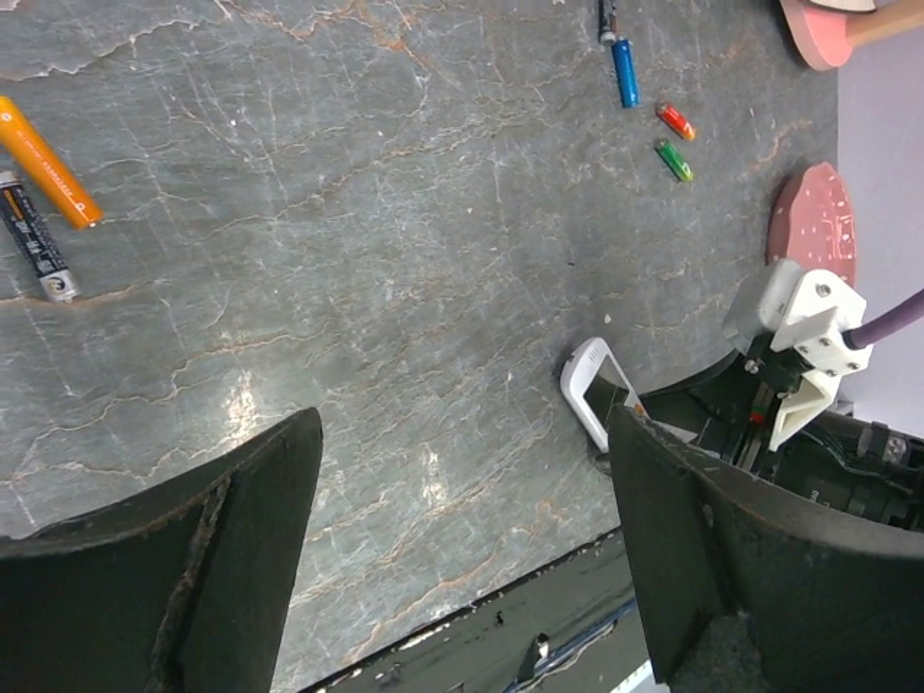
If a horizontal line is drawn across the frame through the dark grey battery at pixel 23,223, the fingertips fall below it.
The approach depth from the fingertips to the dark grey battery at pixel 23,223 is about 6.4 centimeters.
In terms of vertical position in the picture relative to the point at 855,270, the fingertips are further down.
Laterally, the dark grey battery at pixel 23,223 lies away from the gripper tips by 13.9 centimeters left.
